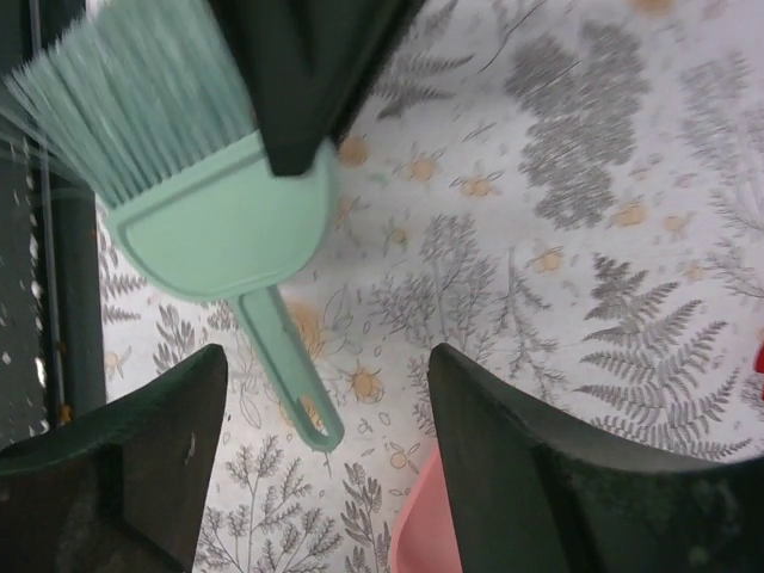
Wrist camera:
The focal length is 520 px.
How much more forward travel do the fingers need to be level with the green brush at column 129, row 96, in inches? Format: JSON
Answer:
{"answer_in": 4}
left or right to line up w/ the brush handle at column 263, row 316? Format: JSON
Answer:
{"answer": "left"}
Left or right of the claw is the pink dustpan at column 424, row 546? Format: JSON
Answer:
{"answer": "right"}
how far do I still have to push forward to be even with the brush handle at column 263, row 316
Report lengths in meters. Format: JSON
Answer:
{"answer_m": 0.04}
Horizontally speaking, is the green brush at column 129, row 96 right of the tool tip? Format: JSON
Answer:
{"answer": false}
